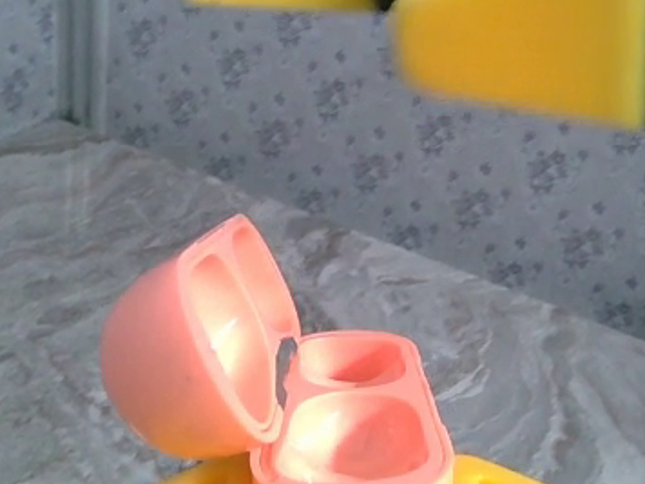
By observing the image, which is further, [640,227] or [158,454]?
[640,227]

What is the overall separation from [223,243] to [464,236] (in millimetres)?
682

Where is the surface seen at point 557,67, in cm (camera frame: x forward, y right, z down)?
(10.5, 3.5, -2.6)

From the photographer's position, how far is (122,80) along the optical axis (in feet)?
2.74

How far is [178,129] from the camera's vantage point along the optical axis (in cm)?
83.6

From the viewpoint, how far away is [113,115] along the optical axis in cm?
86.1

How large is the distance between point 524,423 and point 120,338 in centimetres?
50.5

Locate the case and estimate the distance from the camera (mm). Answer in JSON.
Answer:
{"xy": [352, 430], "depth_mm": 85}

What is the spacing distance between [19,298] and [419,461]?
1.733ft

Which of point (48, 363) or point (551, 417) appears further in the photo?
point (551, 417)

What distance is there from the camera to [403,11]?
10.6 centimetres

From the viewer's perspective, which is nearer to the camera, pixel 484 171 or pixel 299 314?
pixel 299 314

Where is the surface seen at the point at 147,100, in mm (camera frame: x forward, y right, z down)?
(833, -204, -165)

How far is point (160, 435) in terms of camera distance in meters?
0.07

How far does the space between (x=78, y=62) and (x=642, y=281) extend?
25.94 inches

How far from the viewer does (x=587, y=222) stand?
27.36 inches

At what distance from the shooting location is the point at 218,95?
0.80 meters

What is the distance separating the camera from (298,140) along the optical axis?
2.562 feet
